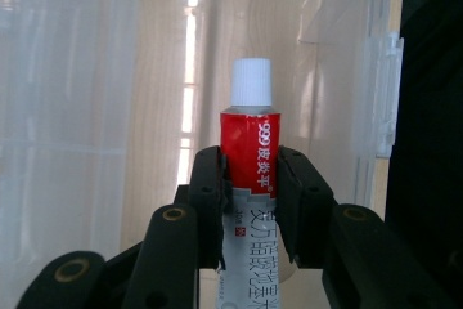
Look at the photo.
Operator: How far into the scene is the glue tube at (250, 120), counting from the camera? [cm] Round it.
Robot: 9 centimeters.
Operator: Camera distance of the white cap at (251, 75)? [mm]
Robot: 96 millimeters.
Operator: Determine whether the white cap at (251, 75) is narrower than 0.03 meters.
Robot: Yes.
